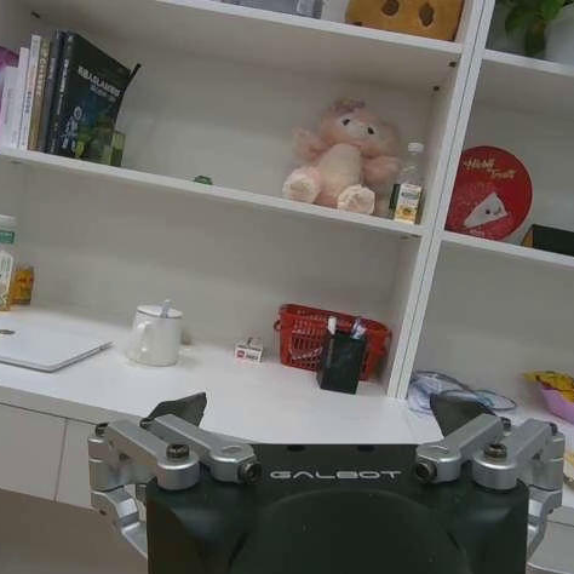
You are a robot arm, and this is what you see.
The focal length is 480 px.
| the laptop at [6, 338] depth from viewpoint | 827 mm. |
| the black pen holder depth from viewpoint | 920 mm. |
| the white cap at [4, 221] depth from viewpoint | 999 mm. |
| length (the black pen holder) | 114 mm. |
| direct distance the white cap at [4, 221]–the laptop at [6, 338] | 310 mm. |
